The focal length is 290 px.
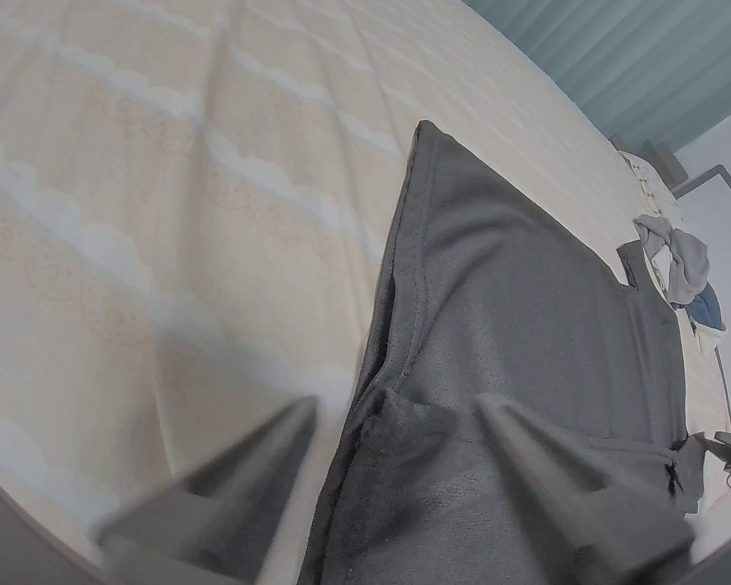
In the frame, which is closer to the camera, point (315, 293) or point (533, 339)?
point (315, 293)

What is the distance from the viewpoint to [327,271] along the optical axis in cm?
13.0

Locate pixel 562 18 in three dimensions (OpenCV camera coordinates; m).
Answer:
(0.885, -1.231, 0.803)

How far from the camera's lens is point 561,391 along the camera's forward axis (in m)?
0.170

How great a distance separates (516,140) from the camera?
11.84 inches

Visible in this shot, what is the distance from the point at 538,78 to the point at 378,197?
2.893ft

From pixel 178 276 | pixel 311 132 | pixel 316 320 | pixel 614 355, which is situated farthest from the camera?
pixel 614 355

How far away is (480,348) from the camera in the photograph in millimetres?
149

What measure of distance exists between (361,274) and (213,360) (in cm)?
7.3

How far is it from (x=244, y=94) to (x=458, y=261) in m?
0.157

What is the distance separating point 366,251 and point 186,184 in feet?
0.284

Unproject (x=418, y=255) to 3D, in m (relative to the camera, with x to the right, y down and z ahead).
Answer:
(0.027, -0.019, 0.148)

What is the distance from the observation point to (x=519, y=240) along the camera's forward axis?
20.1cm

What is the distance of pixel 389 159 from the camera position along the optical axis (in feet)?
0.577

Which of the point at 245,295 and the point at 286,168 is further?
the point at 286,168

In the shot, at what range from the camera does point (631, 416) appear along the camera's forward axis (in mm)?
211

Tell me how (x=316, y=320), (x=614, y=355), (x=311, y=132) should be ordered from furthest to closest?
(x=614, y=355), (x=311, y=132), (x=316, y=320)

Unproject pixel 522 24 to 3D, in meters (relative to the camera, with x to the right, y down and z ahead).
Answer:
(0.708, -1.222, 0.899)

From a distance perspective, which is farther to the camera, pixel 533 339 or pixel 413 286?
pixel 533 339

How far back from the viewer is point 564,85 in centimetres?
107.7

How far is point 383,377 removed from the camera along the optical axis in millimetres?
113

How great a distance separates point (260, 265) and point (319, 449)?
7.4 cm

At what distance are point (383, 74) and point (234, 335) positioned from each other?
241 mm
